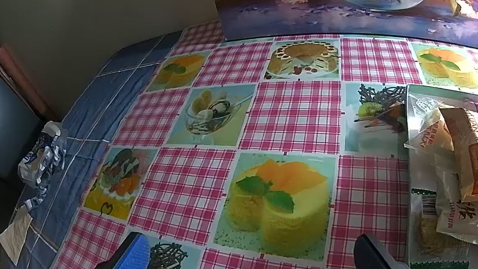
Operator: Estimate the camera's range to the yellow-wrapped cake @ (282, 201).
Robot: 10.3 inches.
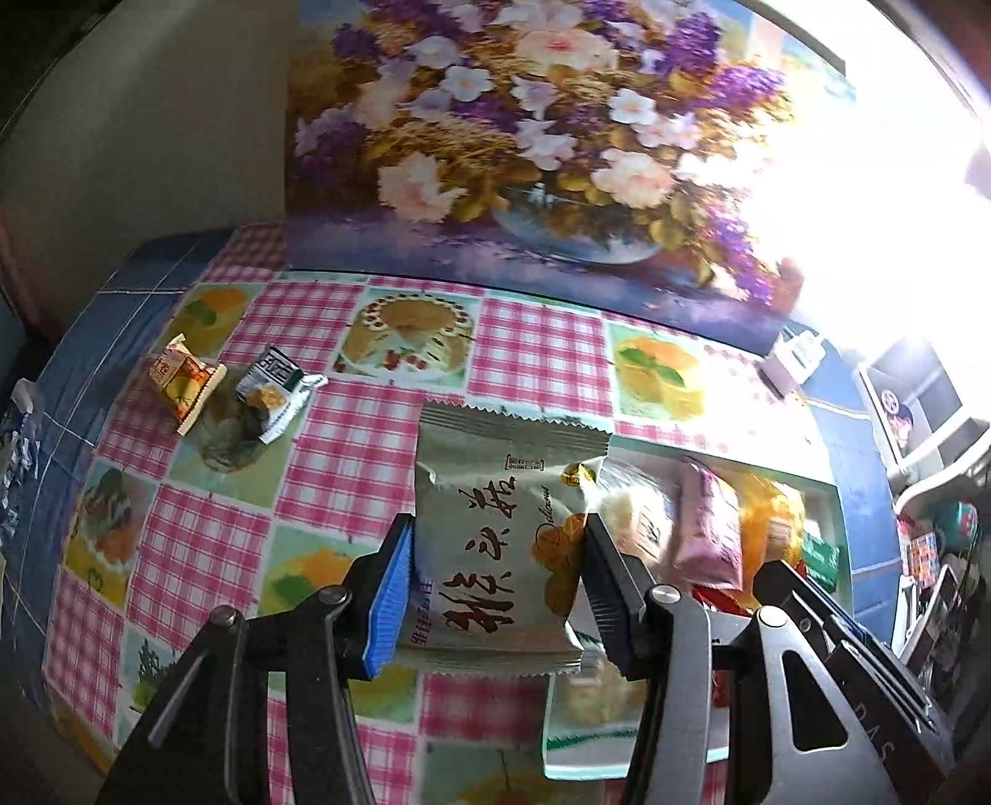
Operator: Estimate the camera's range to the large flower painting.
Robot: 10.7 inches.
